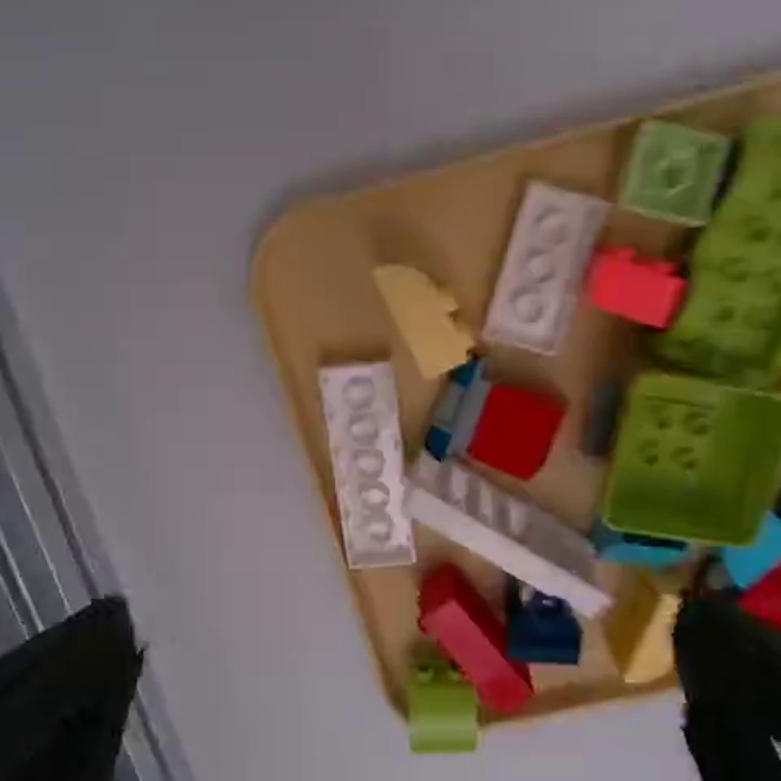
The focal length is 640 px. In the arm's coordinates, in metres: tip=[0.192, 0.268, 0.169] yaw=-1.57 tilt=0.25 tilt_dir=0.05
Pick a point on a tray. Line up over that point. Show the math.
Tray: at (440, 220)
Going straight down, the gripper lands at: (412, 381)
Gap right in the image ≈ 0.012 m
Gap up in the image ≈ 0.070 m
Image right, in the arm's axes = (cos(yaw), sin(yaw)) = (cos(-1.57), sin(-1.57)) = (0.001, -1.000)
Image up, in the arm's axes = (-sin(yaw), cos(yaw)) = (1.000, 0.001)
Move = gap right × image right + gap up × image up = 0.012 × (0.001, -1.000) + 0.070 × (1.000, 0.001) = (0.070, -0.012) m
Goal = tip + move = (0.192, 0.268) + (0.070, -0.012) = (0.262, 0.256) m
Length of the move = √(0.070² + (-0.012)²) = 0.071 m
Lined up to begin with (within 0.02 m)? 0.071 ≥ 0.02, so no
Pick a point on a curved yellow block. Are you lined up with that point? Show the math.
Curved yellow block: at (420, 308)
Going straight down, the gripper lands at: (412, 381)
Gap right in the image ≈ 0.003 m
Gap up in the image ≈ 0.035 m
Image right, in the arm's axes = (cos(yaw), sin(yaw)) = (cos(-1.57), sin(-1.57)) = (0.001, -1.000)
Image up, in the arm's axes = (-sin(yaw), cos(yaw)) = (1.000, 0.001)
Move = gap right × image right + gap up × image up = 0.003 × (0.001, -1.000) + 0.035 × (1.000, 0.001) = (0.035, -0.003) m
Goal = tip + move = (0.192, 0.268) + (0.035, -0.003) = (0.227, 0.265) m
Length of the move = √(0.035² + (-0.003)²) = 0.035 m
Lined up (within 0.02 m)? 0.035 ≥ 0.02, so no
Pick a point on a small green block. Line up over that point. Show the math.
Small green block: at (443, 700)
Going straight down, the gripper lands at: (412, 381)
Gap right in the image ≈ 0.014 m
Gap up in the image ≈ -0.153 m
Image right, in the arm's axes = (cos(yaw), sin(yaw)) = (cos(-1.57), sin(-1.57)) = (0.001, -1.000)
Image up, in the arm's axes = (-sin(yaw), cos(yaw)) = (1.000, 0.001)
Move = gap right × image right + gap up × image up = 0.014 × (0.001, -1.000) + (-0.153) × (1.000, 0.001) = (-0.153, -0.014) m
Goal = tip + move = (0.192, 0.268) + (-0.153, -0.014) = (0.039, 0.254) m
Length of the move = √((-0.153)² + (-0.014)²) = 0.154 m
Lined up to begin with (within 0.02 m)? 0.154 ≥ 0.02, so no
